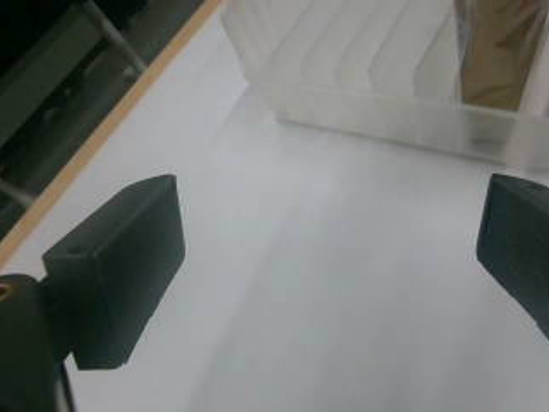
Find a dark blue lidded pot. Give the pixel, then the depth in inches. I don't see the dark blue lidded pot anywhere in the frame.
how far between the bin at pixel [355, 110] and the spot at [402, 249]
In inches, please. No need to be exact. 4 inches.
